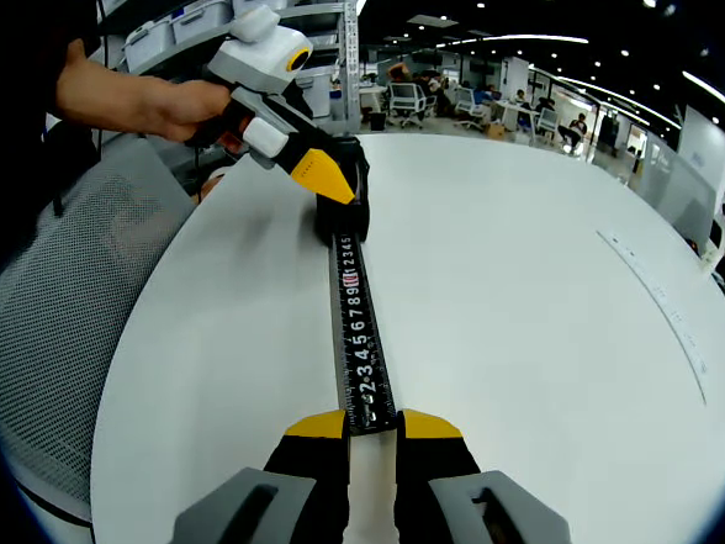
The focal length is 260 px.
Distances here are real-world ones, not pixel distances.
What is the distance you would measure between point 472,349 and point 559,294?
0.331 ft

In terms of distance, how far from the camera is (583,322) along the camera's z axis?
0.479ft

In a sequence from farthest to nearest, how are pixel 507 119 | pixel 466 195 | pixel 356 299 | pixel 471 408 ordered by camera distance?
pixel 507 119 → pixel 466 195 → pixel 356 299 → pixel 471 408

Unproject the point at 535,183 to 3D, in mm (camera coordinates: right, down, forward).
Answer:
(286, -152, 348)

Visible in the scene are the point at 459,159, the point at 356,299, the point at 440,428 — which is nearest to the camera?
the point at 440,428

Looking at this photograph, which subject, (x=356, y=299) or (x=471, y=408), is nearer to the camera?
(x=471, y=408)

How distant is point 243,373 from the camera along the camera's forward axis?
139 millimetres

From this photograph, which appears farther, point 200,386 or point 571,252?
point 571,252

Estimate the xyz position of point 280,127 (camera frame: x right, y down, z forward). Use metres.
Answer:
(-0.064, -0.111, 0.172)

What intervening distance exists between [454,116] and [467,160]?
15.994 feet

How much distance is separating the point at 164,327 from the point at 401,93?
4728 millimetres

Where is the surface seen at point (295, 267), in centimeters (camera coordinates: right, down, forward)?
(-5.6, -0.4, 21.5)

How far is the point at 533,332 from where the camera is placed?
14.7 centimetres

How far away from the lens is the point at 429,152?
0.459m

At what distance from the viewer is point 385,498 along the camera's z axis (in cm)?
8.7

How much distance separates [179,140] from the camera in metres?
0.175

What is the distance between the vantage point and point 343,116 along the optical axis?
1123 millimetres

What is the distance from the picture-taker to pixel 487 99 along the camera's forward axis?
3690 mm

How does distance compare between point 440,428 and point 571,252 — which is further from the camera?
point 571,252

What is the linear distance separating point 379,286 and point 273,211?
18.5 centimetres

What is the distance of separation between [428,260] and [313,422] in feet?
0.520

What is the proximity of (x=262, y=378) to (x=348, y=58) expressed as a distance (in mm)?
1139

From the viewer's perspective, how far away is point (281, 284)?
0.648 ft
